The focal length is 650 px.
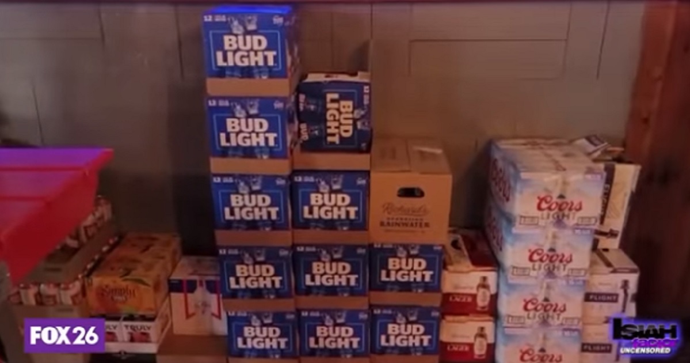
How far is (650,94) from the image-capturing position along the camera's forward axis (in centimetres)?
205

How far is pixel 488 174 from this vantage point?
2162 millimetres

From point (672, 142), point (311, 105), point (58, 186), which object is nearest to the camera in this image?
point (58, 186)

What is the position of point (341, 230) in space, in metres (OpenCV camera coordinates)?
(-0.01, 0.14, 1.85)

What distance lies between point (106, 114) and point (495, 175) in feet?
4.23

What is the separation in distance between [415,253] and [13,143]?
141 cm

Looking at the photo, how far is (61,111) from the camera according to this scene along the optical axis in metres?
2.16

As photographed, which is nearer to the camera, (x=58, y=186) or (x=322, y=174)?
(x=58, y=186)

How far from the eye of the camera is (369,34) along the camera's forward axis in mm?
2029

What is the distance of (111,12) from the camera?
2045mm

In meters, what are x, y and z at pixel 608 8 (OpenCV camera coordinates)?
(0.80, -0.53, 1.98)

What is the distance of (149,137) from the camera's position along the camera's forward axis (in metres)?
2.18

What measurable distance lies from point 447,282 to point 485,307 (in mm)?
156

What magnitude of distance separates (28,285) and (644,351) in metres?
1.93

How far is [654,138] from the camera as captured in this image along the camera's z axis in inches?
82.4

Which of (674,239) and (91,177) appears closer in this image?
(91,177)

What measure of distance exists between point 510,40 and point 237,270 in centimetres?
109

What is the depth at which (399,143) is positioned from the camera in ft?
6.82

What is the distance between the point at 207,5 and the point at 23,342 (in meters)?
1.09

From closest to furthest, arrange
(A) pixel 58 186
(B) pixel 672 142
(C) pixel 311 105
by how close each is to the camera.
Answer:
(A) pixel 58 186, (C) pixel 311 105, (B) pixel 672 142

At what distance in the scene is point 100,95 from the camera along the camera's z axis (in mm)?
2143

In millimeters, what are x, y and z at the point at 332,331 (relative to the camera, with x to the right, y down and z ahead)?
(-37, 454, 1964)

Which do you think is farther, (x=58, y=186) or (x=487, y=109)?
(x=487, y=109)
